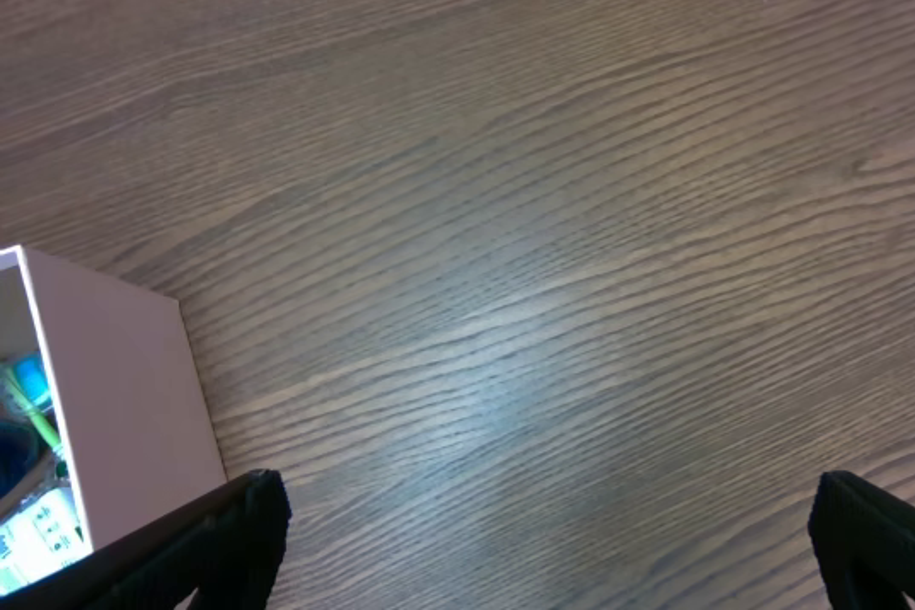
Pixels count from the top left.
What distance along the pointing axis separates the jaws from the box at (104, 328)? 6.1 inches
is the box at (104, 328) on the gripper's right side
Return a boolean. False
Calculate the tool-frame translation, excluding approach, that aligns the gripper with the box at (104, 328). Left 8.1 inches, then down 1.8 inches
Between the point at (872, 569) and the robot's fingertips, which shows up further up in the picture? The robot's fingertips
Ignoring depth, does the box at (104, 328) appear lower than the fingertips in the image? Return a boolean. False
